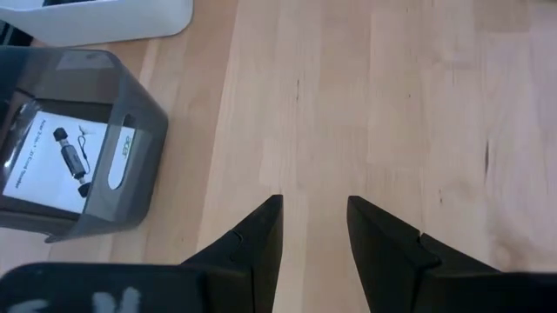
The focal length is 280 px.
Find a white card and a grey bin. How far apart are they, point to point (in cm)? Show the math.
White card: pixel (63, 156), depth ~ 25.2 cm
Grey bin: pixel (130, 165), depth ~ 21.6 cm
Difference across the image ~ 8.2 cm
Depth difference = 25.2 - 21.6 = 3.6 cm
Total distance = sqrt(difference across the image**2 + depth difference**2) = sqrt(8.2**2 + 3.6**2) = 9.0 cm
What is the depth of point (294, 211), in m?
0.24
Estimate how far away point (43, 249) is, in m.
0.25
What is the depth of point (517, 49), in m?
0.25
